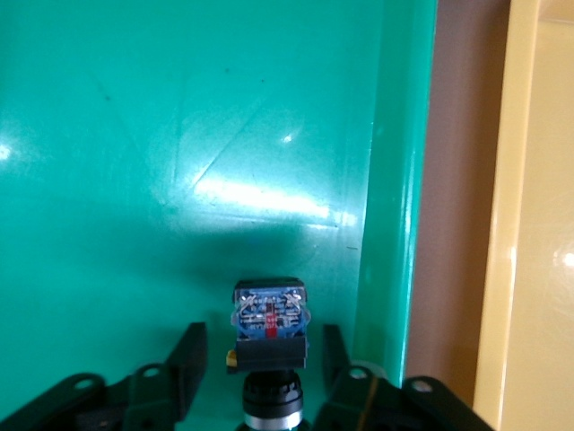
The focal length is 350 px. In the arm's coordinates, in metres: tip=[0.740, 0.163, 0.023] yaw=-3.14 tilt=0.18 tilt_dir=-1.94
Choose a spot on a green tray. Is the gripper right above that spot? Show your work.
Green tray: pixel (194, 147)
Where the gripper would land: (266, 343)
Offset right in the picture ≈ -0.038 m
Offset up in the picture ≈ 0.099 m
Picture right, in the arm's axes = (cos(yaw), sin(yaw)) = (cos(-3.14), sin(-3.14)) = (-1.000, -0.002)
Picture up, in the arm's axes = (-sin(yaw), cos(yaw)) = (0.002, -1.000)
Move = offset right × picture right + offset up × picture up = -0.038 × (-1.000, -0.002) + 0.099 × (0.002, -1.000) = (0.038, -0.099) m
Goal = tip + move = (0.740, 0.163) + (0.038, -0.099) = (0.778, 0.064) m
Length of the move = √(0.038² + (-0.099)²) = 0.106 m
Lined up (within 0.02 m)? 0.106 ≥ 0.02, so no
